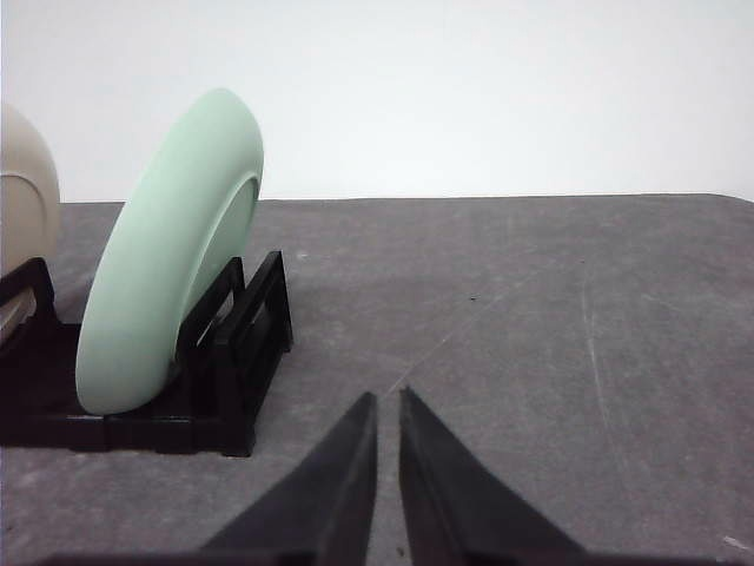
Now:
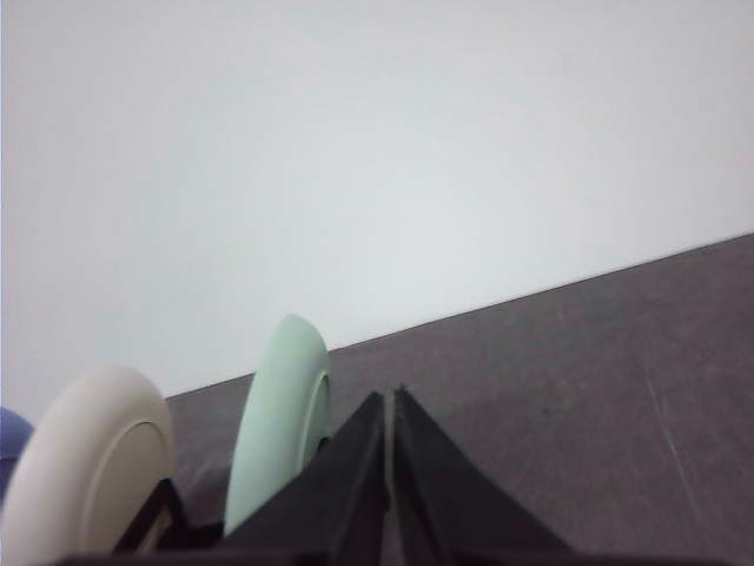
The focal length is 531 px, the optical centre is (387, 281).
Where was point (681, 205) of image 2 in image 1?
[658, 146]
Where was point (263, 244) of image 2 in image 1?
[212, 55]
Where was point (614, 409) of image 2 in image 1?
[543, 311]
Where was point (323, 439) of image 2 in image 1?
[235, 258]
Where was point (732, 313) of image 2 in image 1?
[677, 255]
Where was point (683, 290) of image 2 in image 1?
[636, 226]
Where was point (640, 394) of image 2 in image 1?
[571, 304]
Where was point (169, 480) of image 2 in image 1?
[44, 262]
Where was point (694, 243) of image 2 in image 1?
[656, 189]
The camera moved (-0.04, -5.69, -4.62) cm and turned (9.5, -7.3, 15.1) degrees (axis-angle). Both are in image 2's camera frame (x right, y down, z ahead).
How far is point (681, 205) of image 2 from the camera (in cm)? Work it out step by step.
Same point in image 1: (658, 146)
Lens distortion: small
With the camera's turn undone = (658, 146) rotated by (-9.5, 7.3, -15.1) degrees = (700, 153)
Shift in y = 153 - 205 = -52 px
Pixels from centre = 153 - 281 = -128 px
Depth = (focal length · move down - pixels from centre · move ahead) / shift = (531 · (-5.69) - (-128) · (-4.62)) / (-52) = (-3021.39 - 591.36) / (-52) = -3612.75 / (-52) = 69.5 cm
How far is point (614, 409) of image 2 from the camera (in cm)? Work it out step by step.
Same point in image 1: (543, 311)
Lens distortion: small
With the camera's turn undone = (543, 311) rotated by (-9.5, 7.3, -15.1) degrees = (637, 349)
Shift in y = 349 - 409 = -60 px
Pixels from centre = 349 - 281 = 68 px
Depth = (focal length · move down - pixels from centre · move ahead) / shift = (531 · (-5.69) - 68 · (-4.62)) / (-60) = (-3021.39 - (-314.16)) / (-60) = -2707.23 / (-60) = 45.1 cm
